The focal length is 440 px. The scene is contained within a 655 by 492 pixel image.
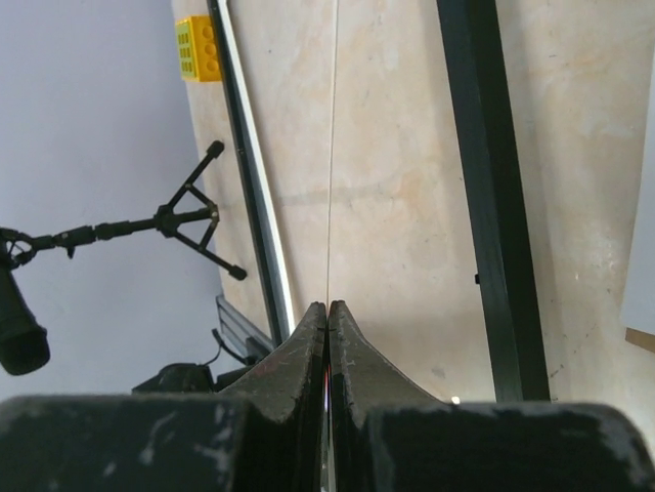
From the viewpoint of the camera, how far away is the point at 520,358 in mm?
168

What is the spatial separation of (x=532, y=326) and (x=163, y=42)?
75.0cm

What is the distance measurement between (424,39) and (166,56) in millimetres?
652

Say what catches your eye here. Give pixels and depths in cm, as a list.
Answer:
- yellow studded block [198, 49]: 46.7 cm

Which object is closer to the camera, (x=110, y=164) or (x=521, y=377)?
(x=521, y=377)

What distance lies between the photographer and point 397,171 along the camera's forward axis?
237mm

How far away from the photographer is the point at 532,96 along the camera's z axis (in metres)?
0.154

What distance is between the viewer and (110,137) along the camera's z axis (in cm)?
70.8

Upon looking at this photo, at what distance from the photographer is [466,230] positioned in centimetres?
19.8

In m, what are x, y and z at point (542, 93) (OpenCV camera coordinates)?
(0.075, -0.053, 0.150)

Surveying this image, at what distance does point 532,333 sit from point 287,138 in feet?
0.850

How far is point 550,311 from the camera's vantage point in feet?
0.541

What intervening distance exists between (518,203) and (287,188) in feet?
0.821

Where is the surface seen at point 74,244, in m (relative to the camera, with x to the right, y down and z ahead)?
(-0.300, -0.002, 0.530)

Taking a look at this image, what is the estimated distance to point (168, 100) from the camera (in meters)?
0.739

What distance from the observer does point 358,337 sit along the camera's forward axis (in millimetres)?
108

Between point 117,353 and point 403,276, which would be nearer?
point 403,276

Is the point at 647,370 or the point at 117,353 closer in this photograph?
the point at 647,370
